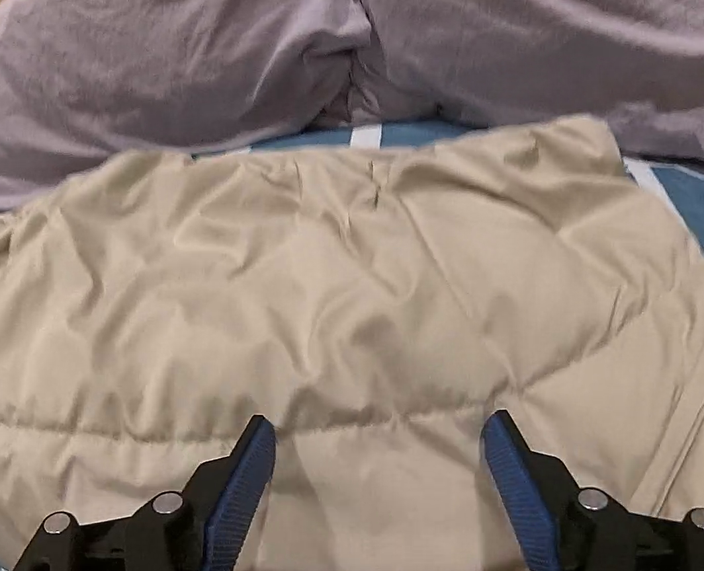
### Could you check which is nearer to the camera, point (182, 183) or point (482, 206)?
point (482, 206)

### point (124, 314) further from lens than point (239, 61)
no

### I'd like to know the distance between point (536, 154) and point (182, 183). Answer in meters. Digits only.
0.179

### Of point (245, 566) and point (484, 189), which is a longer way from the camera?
point (484, 189)

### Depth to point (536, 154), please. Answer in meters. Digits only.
0.167

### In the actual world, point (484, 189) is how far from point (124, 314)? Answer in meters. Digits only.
0.161

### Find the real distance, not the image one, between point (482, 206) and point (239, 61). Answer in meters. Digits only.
0.286

